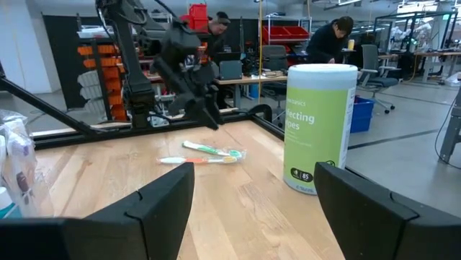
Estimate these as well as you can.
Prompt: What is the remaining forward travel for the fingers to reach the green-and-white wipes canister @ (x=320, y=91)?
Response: 244 mm

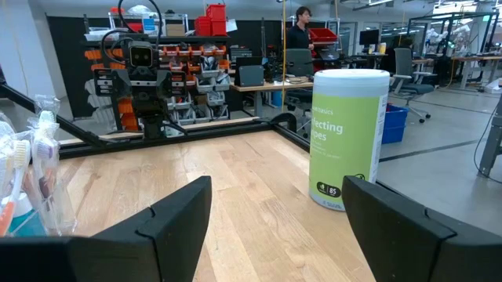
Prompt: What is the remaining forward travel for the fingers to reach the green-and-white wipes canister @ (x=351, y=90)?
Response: 244 mm

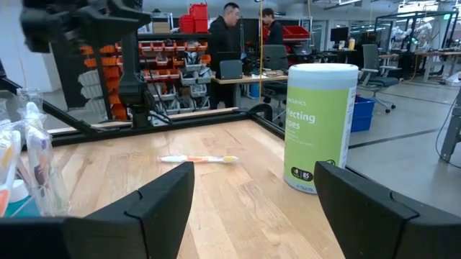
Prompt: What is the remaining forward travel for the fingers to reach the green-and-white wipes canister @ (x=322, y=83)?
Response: 244 mm

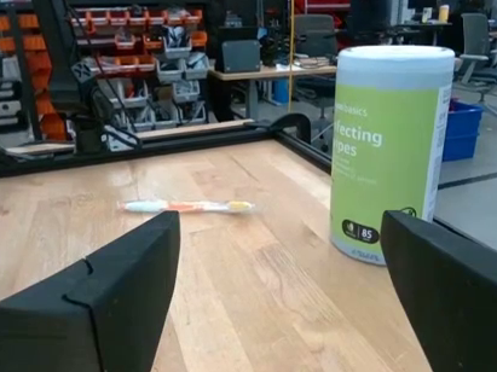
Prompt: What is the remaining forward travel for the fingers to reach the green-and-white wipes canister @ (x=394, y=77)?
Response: 244 mm

